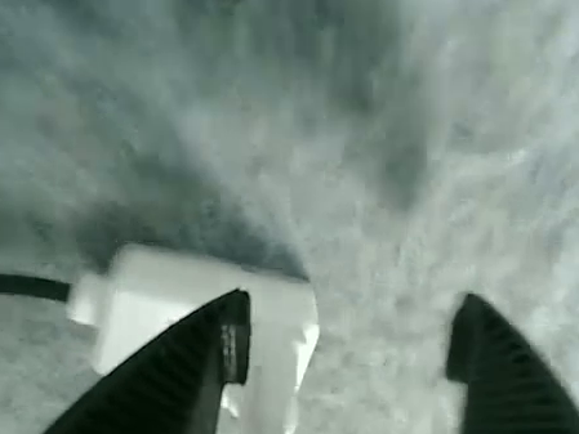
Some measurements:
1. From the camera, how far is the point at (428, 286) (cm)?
14.7 cm
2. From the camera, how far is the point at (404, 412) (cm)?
17.2 cm
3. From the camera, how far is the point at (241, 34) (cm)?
11.3 cm
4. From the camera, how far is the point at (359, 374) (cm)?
16.4 cm
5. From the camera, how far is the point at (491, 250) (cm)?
14.1 cm
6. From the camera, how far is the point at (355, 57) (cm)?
11.6 cm
